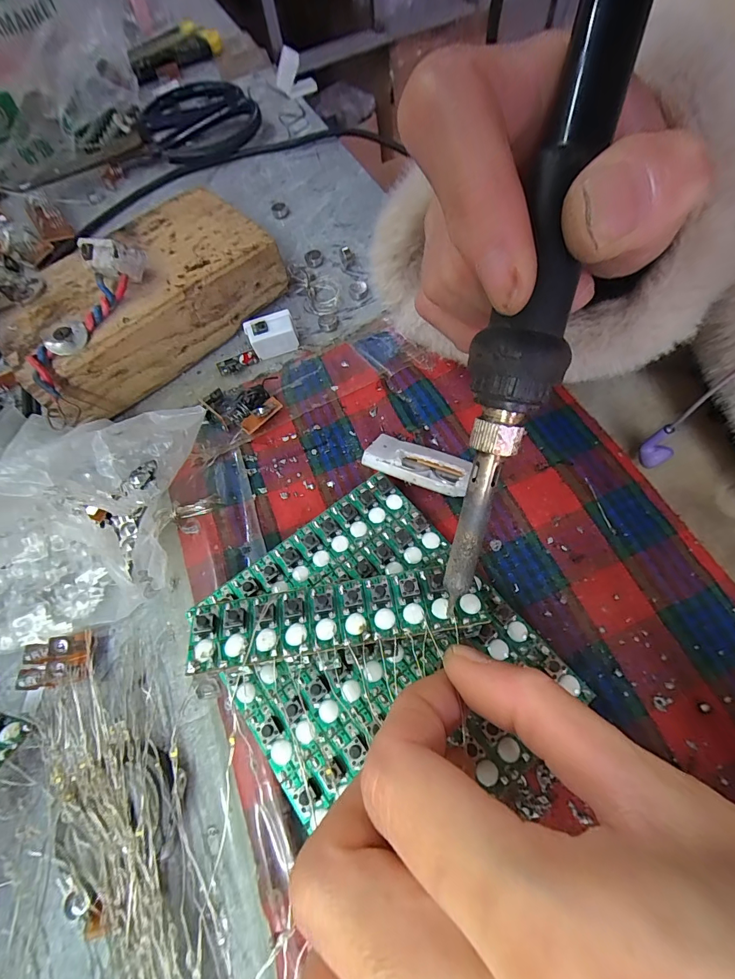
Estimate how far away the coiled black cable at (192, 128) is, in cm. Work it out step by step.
Opposite edges: (140, 136), (259, 107)
Physical size ≈ 9.9 cm
Size in pixels = √((259 - 140)² + (136 - 107)²) = 122 px
Focal length ≈ 400 px
Distance from the camera = focal length × physical size / size in pixels = 400 × 9.9 / 122 = 32.5 cm
